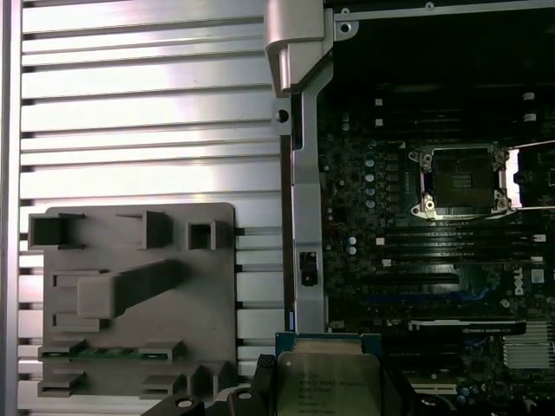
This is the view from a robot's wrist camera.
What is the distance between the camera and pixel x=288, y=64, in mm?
around 210 mm

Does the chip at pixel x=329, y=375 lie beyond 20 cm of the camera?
no

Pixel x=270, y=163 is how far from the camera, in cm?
around 37.3 cm

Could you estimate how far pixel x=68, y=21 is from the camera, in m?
around 0.400 m

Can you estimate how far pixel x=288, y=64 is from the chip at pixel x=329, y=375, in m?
around 0.173 m

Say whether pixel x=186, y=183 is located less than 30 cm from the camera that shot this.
no

